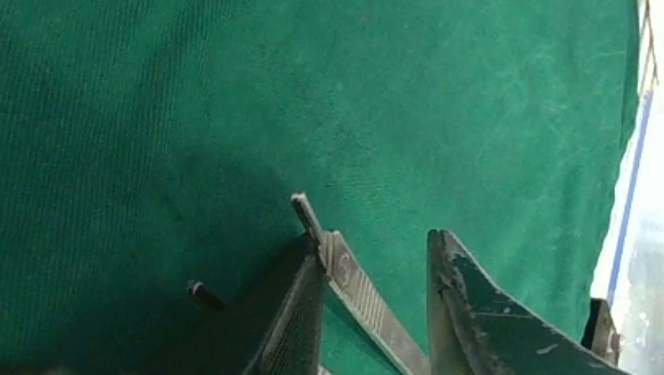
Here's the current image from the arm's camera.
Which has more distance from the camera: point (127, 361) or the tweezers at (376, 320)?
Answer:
The tweezers at (376, 320)
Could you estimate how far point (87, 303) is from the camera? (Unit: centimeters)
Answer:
10.5 centimeters
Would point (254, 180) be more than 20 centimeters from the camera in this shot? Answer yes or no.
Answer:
No
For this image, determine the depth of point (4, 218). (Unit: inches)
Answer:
3.6 inches
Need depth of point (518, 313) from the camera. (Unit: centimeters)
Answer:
9.8 centimeters
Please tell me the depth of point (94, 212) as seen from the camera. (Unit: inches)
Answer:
4.1 inches
